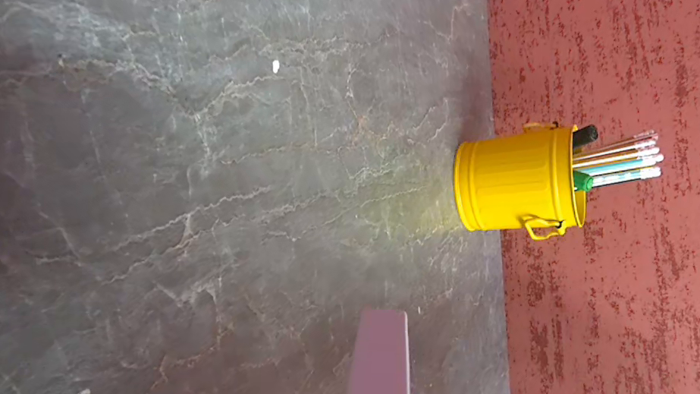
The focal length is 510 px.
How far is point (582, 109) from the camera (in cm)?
68.9
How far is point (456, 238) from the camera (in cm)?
53.0
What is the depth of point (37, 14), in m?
0.17
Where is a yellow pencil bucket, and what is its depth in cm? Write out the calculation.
Position in the image: (516, 172)
Endpoints: (456, 196), (572, 175)
Apparent size = sqrt((572 - 456)^2 + (196 - 175)^2) = 118 px
Actual size: about 11.4 cm
Depth = focal length * actual size / apparent size = 510 * 11.4 / 118 = 49.3 cm
